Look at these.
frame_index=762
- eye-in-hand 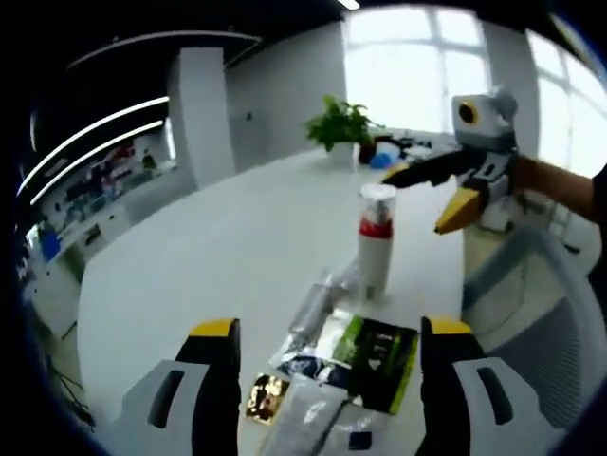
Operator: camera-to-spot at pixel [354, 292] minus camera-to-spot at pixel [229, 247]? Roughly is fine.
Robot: -158 millimetres.
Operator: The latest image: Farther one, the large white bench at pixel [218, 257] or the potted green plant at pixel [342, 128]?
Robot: The potted green plant.
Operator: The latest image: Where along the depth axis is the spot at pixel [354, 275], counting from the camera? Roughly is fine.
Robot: 290 millimetres.
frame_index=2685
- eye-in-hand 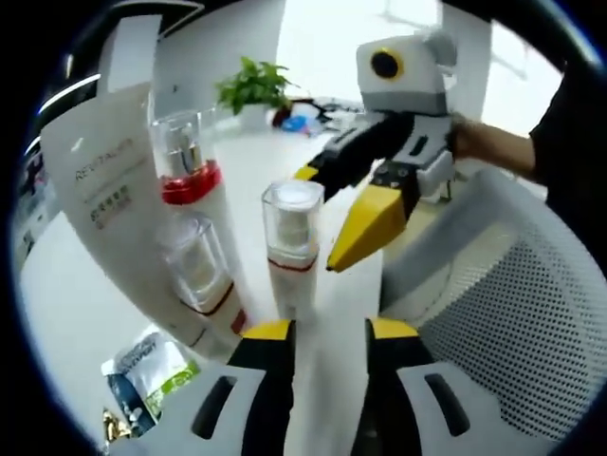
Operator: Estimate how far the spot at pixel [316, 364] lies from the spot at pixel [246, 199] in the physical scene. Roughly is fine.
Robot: 270 millimetres.
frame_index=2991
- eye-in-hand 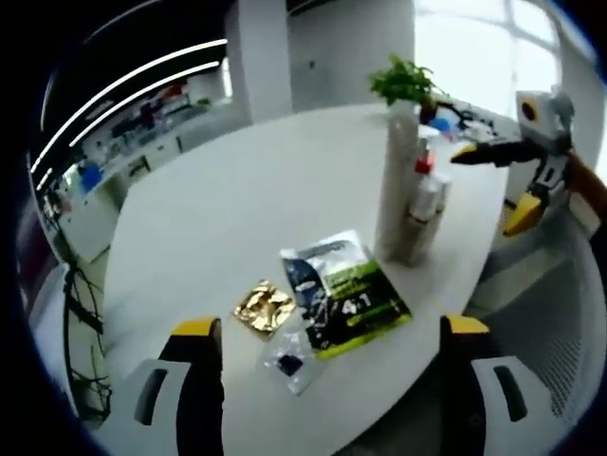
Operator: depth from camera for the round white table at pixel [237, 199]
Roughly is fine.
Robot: 398 millimetres.
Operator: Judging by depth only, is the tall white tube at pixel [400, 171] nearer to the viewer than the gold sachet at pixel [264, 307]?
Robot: Yes.
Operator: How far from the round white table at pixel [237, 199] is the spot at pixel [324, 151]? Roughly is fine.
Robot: 296 millimetres.
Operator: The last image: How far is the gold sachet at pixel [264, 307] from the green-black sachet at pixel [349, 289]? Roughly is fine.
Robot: 105 millimetres.
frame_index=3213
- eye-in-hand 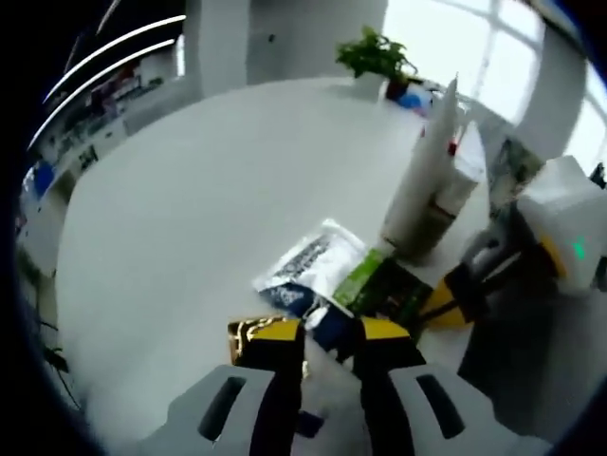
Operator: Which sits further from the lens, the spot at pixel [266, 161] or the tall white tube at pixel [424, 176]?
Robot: The spot at pixel [266, 161].
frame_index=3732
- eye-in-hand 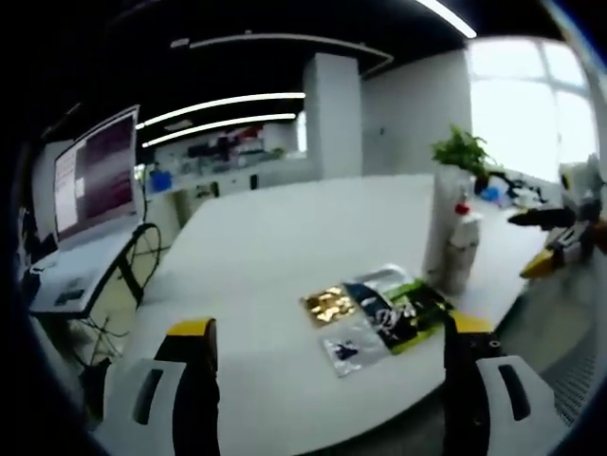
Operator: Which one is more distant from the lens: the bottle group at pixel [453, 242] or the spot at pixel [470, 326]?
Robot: The bottle group at pixel [453, 242].
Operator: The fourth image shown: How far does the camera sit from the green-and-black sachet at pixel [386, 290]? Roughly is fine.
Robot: 185 millimetres.
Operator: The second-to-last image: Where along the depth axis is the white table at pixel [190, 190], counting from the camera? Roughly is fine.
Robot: 261 millimetres.
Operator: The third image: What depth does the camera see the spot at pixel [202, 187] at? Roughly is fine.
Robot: 464 millimetres.
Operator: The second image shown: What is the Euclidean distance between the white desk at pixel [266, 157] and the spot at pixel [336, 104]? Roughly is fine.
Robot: 1085 millimetres.
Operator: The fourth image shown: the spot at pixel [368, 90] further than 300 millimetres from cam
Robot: Yes.
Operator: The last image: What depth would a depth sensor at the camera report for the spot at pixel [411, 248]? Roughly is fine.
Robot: 400 millimetres.
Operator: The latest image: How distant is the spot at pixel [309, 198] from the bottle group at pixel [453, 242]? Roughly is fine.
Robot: 670 millimetres.
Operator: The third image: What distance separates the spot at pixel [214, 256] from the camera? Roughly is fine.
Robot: 286 millimetres.
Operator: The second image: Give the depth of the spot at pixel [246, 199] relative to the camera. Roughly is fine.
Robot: 316 millimetres.
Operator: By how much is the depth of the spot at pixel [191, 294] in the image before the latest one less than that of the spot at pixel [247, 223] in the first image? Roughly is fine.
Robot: 356 millimetres.
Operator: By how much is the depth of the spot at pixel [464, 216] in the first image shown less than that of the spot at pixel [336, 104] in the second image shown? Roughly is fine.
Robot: 1118 millimetres.
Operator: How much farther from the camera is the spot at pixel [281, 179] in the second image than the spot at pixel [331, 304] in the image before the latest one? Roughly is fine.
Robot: 215 millimetres.
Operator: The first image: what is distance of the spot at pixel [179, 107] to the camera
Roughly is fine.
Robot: 1617 millimetres.
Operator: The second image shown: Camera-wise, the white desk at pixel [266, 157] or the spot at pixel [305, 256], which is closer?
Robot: The spot at pixel [305, 256].
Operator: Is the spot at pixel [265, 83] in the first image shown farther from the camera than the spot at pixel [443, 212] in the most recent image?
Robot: Yes.
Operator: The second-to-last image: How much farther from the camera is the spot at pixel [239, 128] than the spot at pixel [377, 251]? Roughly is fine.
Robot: 200 millimetres.
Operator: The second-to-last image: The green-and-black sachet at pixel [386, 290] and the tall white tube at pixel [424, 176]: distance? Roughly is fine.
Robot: 113 millimetres.
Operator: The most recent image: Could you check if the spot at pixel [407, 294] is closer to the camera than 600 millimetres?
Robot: Yes.
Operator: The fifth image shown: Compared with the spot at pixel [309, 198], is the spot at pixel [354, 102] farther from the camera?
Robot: Yes.
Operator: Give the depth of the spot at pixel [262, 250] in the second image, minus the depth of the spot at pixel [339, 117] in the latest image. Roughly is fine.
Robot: -2268 millimetres.
